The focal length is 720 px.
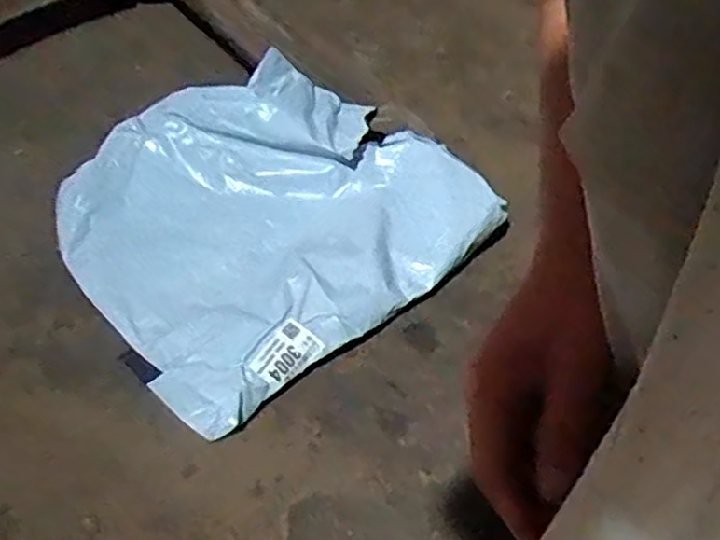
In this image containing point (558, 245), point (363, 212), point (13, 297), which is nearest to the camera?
point (558, 245)

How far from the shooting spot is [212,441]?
0.57 m

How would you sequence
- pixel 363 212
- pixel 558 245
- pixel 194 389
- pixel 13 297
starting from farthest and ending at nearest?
pixel 363 212, pixel 13 297, pixel 194 389, pixel 558 245

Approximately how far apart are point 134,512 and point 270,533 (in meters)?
0.10

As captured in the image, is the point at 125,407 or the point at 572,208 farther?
the point at 125,407

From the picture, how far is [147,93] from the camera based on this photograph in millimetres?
1207

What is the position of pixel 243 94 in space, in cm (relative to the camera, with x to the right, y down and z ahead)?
(-11.8, -17.8, 72.9)

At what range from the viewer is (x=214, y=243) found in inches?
27.31

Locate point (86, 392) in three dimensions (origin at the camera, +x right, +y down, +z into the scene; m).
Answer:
(-0.228, 0.102, 0.598)

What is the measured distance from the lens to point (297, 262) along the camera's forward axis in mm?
662

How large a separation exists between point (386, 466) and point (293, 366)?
11.2cm

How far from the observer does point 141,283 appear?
661 millimetres

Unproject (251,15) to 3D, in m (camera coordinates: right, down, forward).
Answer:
(-0.154, -0.360, 1.016)

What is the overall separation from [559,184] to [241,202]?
43.2 cm

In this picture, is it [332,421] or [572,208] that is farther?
[332,421]

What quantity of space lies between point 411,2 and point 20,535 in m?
0.94

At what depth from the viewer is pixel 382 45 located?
1.05m

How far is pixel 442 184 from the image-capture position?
72.7 cm

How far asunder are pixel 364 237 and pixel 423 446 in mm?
215

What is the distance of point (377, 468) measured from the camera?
0.56 metres

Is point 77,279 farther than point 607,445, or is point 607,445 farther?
point 77,279

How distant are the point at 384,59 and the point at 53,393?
0.67 m

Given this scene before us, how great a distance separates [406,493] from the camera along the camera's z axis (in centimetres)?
54.3
